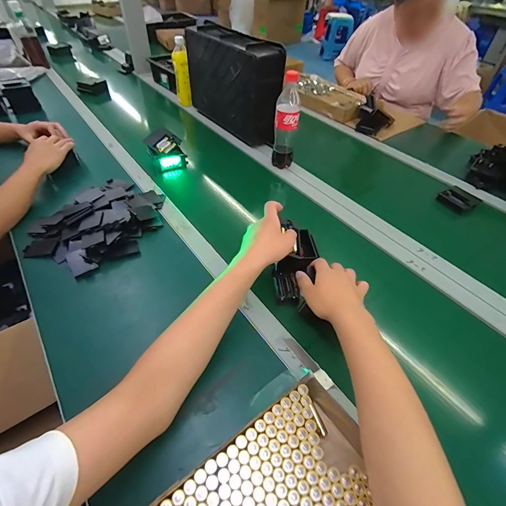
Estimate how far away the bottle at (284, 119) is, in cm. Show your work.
Edges: (291, 70), (282, 168)
Physical size ≈ 26.7 cm
Size in pixels = √((291 - 282)² + (168 - 70)²) = 98 px
Focal length ≈ 290 px
Distance from the camera = focal length × physical size / size in pixels = 290 × 26.7 / 98 = 79.0 cm
